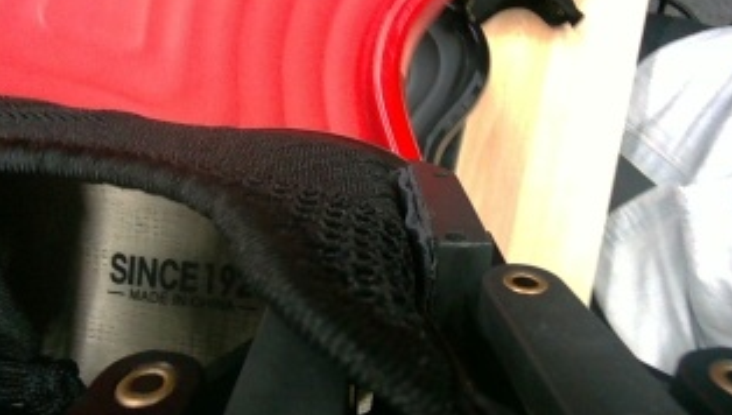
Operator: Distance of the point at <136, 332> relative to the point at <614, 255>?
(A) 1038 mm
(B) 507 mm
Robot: B
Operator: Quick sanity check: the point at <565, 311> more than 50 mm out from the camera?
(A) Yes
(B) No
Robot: A
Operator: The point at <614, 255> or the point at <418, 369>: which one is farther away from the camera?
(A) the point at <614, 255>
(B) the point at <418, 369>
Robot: A
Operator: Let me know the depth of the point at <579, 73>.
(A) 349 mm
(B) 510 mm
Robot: B
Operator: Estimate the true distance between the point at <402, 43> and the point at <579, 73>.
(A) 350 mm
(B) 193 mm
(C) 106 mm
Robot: A
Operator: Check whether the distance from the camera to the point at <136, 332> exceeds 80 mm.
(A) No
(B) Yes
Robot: B
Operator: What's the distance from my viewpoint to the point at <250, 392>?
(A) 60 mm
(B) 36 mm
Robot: A
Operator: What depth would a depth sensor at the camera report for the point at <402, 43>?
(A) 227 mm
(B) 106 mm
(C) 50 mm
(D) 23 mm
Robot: A
